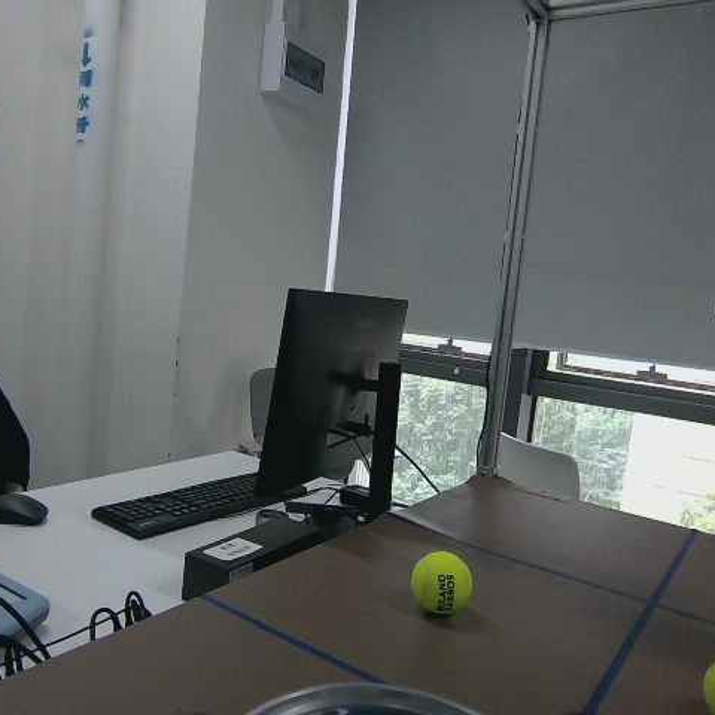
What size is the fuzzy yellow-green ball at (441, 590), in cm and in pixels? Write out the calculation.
Real size ~ 6.7 cm
Edge pixels: (441, 551), (441, 614)
Apparent size = 614 - 551 = 63 px
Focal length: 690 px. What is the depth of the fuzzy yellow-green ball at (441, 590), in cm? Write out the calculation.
Depth = focal length * real size / apparent size = 690 * 6.7 / 63 = 73.4 cm
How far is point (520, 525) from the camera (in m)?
1.133
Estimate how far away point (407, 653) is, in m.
0.695
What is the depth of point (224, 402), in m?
2.608
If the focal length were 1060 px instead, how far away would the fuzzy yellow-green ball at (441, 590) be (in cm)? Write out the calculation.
Depth = focal length * real size / apparent size = 1060 * 6.7 / 63 = 112.7 cm
